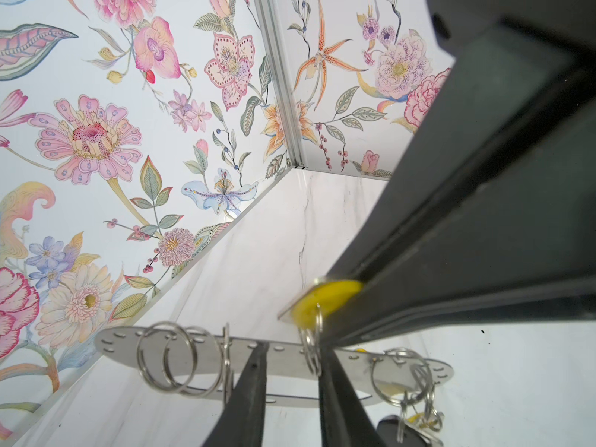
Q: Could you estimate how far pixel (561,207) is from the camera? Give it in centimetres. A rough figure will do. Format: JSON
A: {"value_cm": 4}
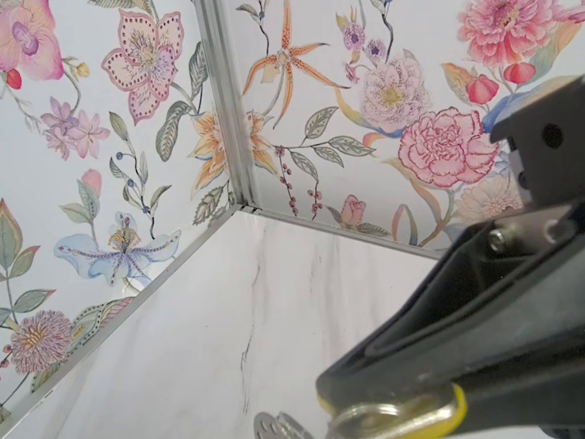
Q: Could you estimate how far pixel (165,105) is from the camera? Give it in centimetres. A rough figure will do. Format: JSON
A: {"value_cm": 78}
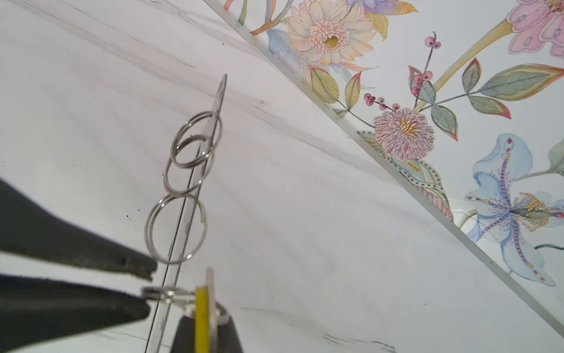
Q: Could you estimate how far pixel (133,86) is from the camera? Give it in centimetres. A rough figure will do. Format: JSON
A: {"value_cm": 43}
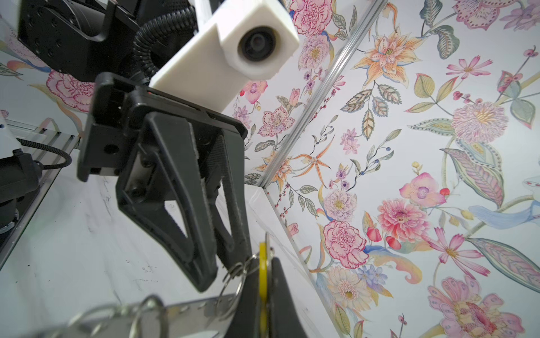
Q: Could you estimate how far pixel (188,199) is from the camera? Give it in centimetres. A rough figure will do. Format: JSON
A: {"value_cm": 9}
